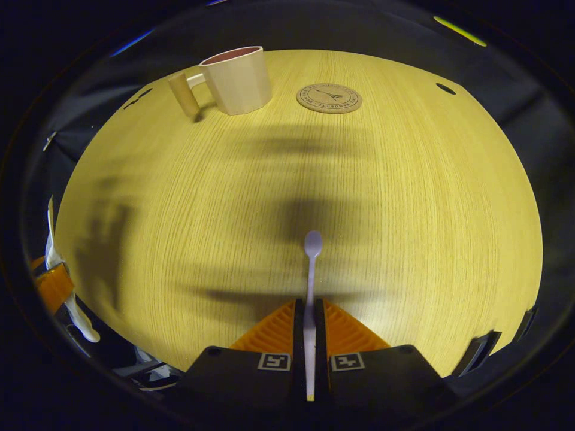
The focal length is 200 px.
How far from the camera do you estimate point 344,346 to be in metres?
0.077

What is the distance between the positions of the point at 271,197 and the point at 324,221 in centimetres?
5.6

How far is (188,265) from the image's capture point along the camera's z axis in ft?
0.543

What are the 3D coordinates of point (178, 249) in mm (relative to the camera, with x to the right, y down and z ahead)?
(-113, 38, 173)

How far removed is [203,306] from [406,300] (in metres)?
0.186

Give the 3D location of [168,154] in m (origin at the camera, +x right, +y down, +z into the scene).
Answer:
(-0.172, -0.100, 0.224)

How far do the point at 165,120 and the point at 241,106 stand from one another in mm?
180

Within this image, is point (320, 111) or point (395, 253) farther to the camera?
point (320, 111)

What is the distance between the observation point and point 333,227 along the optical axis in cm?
16.3

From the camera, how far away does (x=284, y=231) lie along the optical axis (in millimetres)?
166

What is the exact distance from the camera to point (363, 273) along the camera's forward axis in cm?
14.6

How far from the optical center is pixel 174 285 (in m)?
0.160

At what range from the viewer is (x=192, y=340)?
0.452ft

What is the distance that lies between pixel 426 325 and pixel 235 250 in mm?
201

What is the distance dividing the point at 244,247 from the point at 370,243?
0.362ft

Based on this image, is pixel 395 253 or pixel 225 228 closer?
pixel 395 253

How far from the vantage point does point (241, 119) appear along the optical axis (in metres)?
0.228

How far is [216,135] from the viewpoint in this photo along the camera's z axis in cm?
22.1

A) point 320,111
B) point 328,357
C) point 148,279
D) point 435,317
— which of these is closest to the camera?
point 328,357

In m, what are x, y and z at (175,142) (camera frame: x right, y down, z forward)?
(-0.166, -0.123, 0.230)

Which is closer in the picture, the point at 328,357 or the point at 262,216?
the point at 328,357

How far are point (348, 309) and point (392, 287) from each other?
0.044 meters

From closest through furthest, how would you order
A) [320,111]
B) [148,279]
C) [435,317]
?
[435,317]
[148,279]
[320,111]
